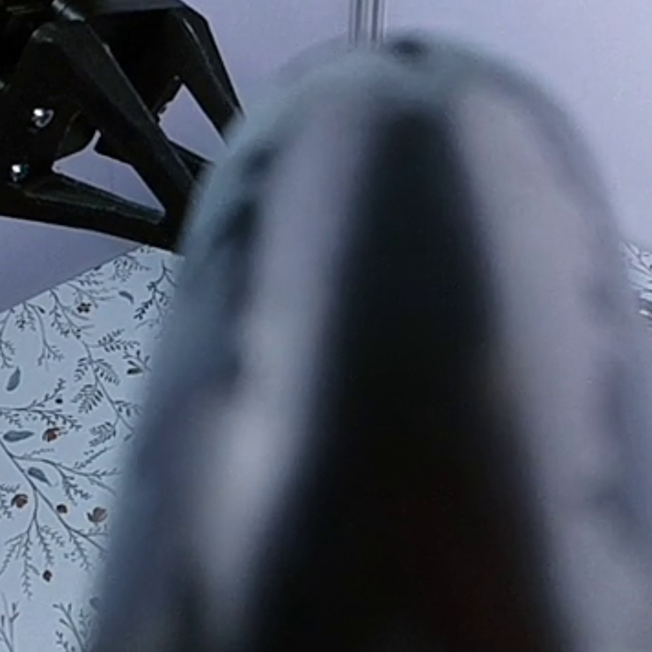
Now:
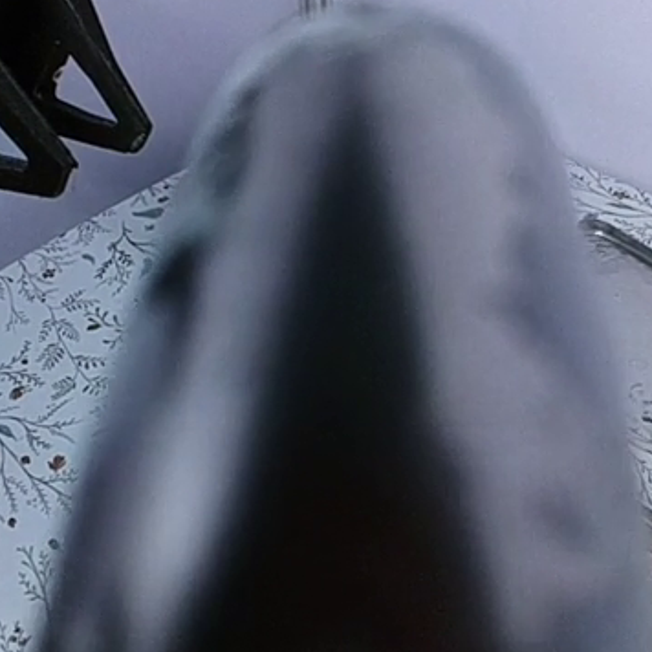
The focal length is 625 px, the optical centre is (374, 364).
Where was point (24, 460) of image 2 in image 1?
[60, 509]
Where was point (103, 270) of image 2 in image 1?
[143, 310]
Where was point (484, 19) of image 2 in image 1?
[537, 86]
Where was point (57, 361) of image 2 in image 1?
[95, 404]
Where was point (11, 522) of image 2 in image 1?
[47, 576]
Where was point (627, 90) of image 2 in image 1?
out of view
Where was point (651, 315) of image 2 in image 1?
out of view
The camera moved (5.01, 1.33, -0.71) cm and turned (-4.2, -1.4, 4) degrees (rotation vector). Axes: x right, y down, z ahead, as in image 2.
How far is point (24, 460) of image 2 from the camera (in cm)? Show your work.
Same point in image 1: (60, 509)
Lens distortion: too large to triangulate
Depth by eye ~ 36.0 cm
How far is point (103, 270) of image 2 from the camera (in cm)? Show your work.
Same point in image 1: (143, 310)
Lens distortion: too large to triangulate
Depth by eye ~ 49.9 cm
